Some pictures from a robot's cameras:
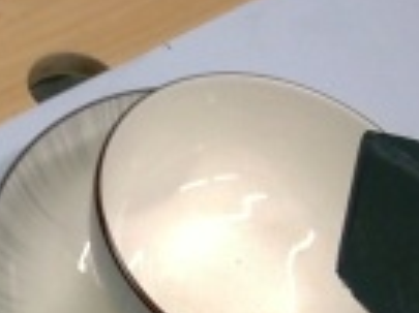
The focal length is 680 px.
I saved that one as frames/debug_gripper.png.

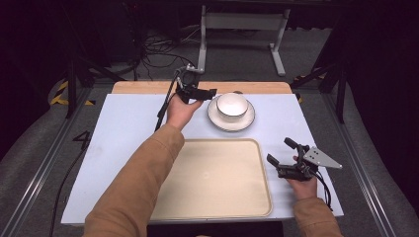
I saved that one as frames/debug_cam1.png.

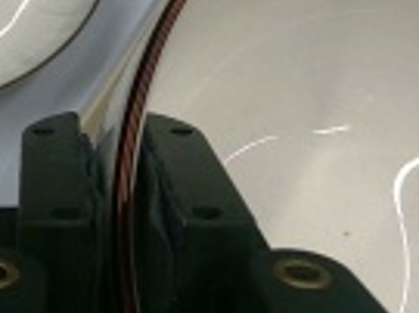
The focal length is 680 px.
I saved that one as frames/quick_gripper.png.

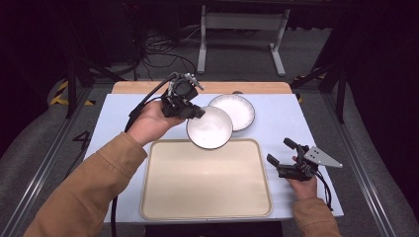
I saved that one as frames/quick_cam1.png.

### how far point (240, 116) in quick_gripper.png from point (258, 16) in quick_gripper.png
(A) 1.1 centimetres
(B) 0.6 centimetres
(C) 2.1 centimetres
(C)

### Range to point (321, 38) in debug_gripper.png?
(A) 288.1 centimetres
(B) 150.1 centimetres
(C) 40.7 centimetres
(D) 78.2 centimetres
(C)

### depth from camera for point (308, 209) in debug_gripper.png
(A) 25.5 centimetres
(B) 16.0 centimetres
(A)

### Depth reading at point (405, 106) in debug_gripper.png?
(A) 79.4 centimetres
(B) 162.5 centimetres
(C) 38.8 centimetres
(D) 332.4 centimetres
(C)

